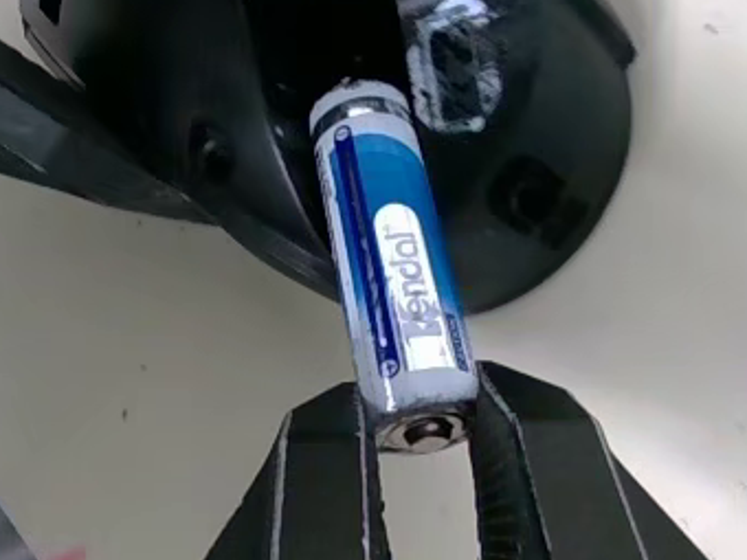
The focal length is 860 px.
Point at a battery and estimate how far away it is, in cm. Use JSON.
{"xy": [416, 378], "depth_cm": 9.2}
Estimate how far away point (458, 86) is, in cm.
11.5
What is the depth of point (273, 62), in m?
0.12
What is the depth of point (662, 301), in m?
0.12
